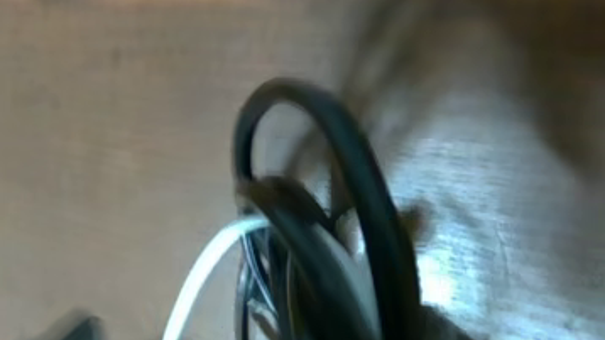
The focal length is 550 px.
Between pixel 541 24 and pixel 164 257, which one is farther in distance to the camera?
pixel 164 257

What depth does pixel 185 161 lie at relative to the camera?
0.596 feet

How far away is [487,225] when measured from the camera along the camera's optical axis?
0.476 ft

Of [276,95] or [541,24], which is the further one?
[276,95]

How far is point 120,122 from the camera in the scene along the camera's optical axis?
19.0 centimetres

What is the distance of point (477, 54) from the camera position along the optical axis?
5.35 inches

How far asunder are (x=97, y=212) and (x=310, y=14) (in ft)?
0.379

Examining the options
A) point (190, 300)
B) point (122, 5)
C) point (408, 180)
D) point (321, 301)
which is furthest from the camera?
point (190, 300)

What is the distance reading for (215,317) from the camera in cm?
19.3

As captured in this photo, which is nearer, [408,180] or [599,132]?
[599,132]

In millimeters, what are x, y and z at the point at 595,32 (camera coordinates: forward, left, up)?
(125, -63, 30)

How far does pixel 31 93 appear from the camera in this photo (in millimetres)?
206

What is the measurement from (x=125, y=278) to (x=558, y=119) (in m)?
0.158

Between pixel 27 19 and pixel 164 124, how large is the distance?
0.237 feet

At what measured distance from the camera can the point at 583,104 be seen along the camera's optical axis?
0.425 ft

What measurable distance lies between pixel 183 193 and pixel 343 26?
0.260 ft

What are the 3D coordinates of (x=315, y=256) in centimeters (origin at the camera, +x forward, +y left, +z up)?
(10.4, -0.2, -1.6)

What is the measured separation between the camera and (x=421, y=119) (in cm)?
14.5

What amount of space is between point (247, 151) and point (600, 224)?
0.306 feet

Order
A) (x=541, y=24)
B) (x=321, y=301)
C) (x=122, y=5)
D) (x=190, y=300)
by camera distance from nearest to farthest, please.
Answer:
(x=321, y=301) → (x=541, y=24) → (x=122, y=5) → (x=190, y=300)

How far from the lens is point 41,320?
0.790ft

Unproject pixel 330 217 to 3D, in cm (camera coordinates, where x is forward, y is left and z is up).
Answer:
(16.3, -0.8, -1.4)
